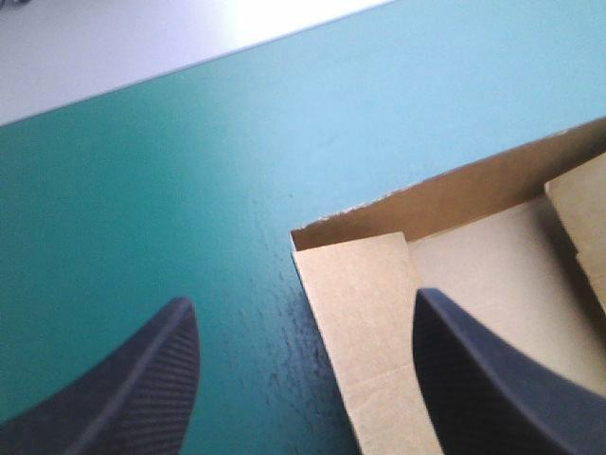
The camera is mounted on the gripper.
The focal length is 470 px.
What's the camera's distance to point (421,222)? -> The depth is 38.2cm.
Quick one: point (50,403) or point (368,125), which is farther out from the camera? -> Point (368,125), I'd say.
how far away is point (421,92) from the camera in this shot -> I'd say 47.1cm.
Check which of point (254,327) and point (40,34) is farther from the camera. -> Point (40,34) lies farther out.
From point (525,67), how far is point (421,222)? -> I'd say 21.3cm.
Depth to point (525,67), please. -> 46.8cm from the camera.
